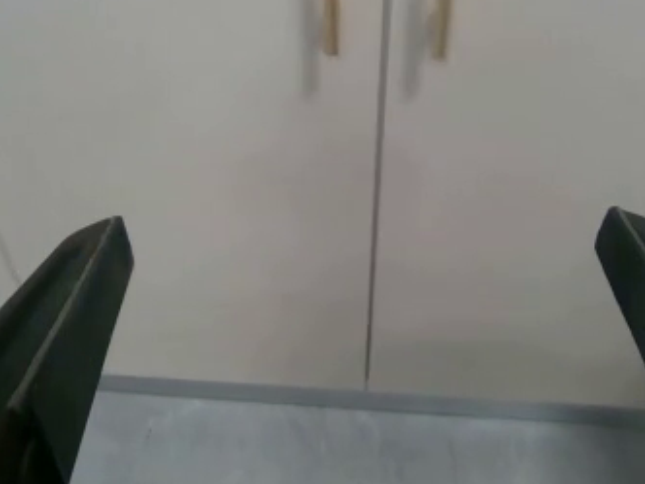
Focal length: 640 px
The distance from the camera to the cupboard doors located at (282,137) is 22 inches.
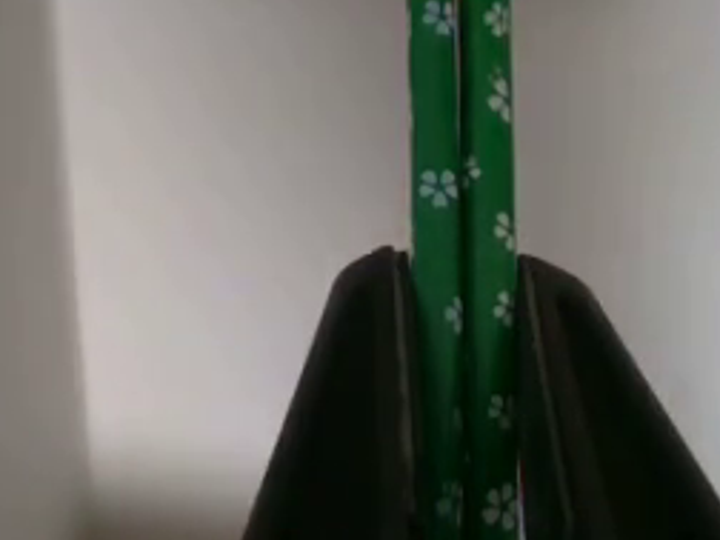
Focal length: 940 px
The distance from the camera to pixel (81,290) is 10 inches.
